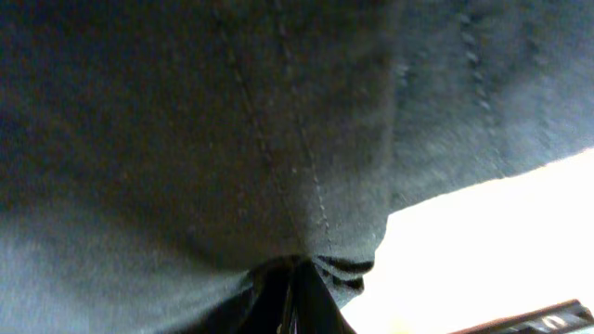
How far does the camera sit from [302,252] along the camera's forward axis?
0.107 meters

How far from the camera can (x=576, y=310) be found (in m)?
0.221
